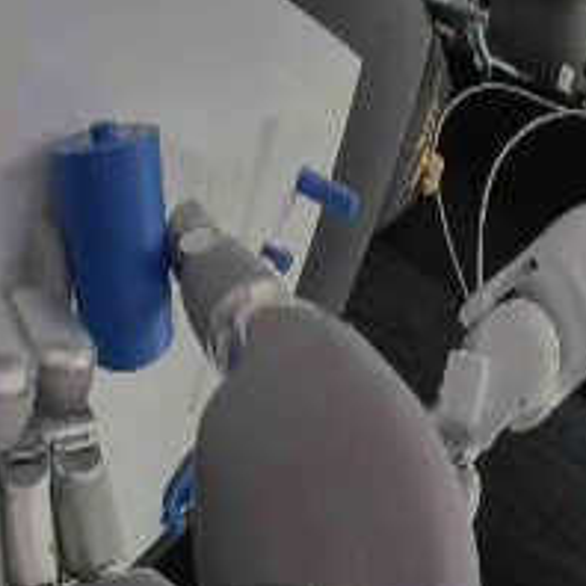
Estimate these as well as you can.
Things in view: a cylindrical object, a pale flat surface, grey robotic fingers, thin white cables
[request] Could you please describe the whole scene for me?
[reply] A grey robotic hand is positioned around a blue cylinder above a pale, flat surface. A smaller blue piece lies near the edge of that surface. Thin white cables and dark areas can be seen in the background.
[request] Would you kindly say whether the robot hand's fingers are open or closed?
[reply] The fingers are partly closed around an object.
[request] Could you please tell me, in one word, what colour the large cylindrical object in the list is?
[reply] Blue
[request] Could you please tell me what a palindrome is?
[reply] A palindrome is a word or phrase that reads the same forwards and backwards, such as "level".
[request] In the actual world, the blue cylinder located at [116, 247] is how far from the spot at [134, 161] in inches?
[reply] About 0.9 inches, straight-line.
